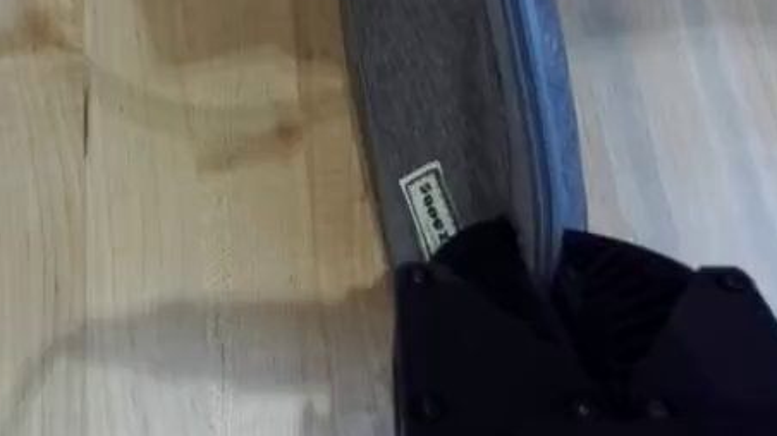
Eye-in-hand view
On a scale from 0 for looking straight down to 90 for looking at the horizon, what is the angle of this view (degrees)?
15
